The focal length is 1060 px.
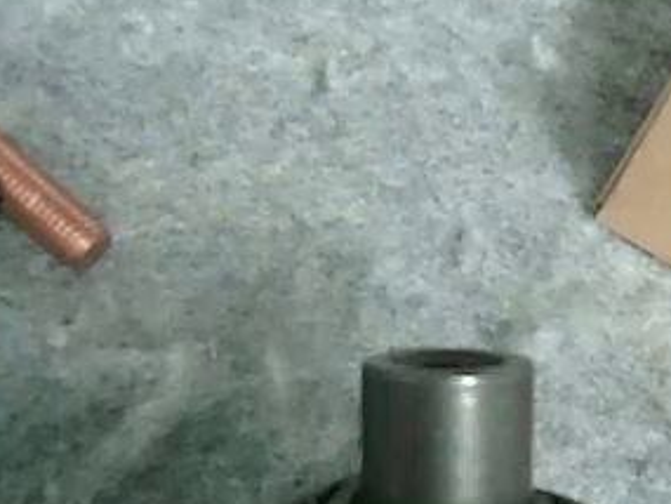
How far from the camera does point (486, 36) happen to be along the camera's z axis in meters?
0.228

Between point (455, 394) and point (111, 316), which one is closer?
point (455, 394)

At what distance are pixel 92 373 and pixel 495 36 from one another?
11.1cm

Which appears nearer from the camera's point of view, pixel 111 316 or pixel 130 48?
pixel 111 316

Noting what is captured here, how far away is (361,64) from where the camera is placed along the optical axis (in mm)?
219

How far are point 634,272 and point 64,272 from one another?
0.103m

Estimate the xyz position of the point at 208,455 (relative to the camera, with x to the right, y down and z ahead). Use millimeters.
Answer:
(-20, 32, 172)

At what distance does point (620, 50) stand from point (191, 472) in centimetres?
13.2

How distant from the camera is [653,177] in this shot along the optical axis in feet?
0.617

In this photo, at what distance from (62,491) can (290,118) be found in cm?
8.1

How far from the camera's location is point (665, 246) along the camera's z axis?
0.200 meters

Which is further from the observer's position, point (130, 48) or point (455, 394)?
point (130, 48)

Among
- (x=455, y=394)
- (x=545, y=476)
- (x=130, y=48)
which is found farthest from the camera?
(x=130, y=48)

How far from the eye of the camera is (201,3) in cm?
22.0

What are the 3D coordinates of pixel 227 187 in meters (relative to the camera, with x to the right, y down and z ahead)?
(-0.019, -0.012, 0.199)

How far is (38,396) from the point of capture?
0.174 meters

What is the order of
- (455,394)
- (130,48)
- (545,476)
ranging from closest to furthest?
(455,394), (545,476), (130,48)

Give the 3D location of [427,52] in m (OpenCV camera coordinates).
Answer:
(0.019, -0.041, 0.223)

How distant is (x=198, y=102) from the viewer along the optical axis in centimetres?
20.8

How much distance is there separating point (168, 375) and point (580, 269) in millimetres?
79

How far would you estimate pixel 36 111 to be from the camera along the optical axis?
0.201 m

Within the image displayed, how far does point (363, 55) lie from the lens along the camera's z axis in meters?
0.220

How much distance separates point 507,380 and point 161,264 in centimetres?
9.4
